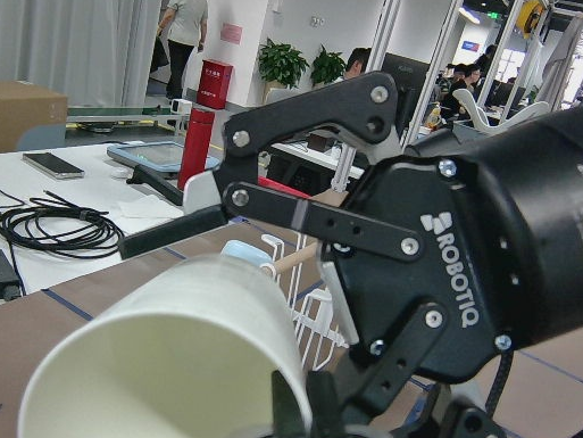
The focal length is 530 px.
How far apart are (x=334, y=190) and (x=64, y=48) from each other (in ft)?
10.858

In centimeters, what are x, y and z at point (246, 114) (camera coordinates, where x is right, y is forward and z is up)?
(-1.5, 17.2, 3.4)

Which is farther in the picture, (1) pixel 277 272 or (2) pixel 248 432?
(1) pixel 277 272

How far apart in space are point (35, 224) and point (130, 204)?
24.5 centimetres

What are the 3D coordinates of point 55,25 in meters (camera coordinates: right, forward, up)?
(-1.735, 3.783, 1.420)

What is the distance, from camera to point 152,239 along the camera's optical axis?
6.66 inches

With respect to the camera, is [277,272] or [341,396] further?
[277,272]

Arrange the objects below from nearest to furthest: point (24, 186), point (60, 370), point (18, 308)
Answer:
point (60, 370), point (18, 308), point (24, 186)

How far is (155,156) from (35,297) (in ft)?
2.878

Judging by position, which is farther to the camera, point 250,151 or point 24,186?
point 24,186

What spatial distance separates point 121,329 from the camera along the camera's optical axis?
192 mm

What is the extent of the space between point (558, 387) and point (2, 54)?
3.870 m

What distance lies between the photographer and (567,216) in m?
0.161

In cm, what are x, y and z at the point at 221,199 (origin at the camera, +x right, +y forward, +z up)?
(-2.3, 17.4, 0.6)

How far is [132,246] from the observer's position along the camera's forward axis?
168mm

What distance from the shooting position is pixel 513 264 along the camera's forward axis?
0.548ft

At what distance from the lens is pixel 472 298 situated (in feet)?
0.598

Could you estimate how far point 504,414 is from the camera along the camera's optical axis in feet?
2.334

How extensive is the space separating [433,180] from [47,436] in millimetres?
143

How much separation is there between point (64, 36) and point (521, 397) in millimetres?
4061

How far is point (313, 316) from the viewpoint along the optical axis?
0.812 metres

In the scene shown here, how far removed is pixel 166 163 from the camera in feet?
4.823

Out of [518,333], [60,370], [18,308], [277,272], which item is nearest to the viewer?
[60,370]
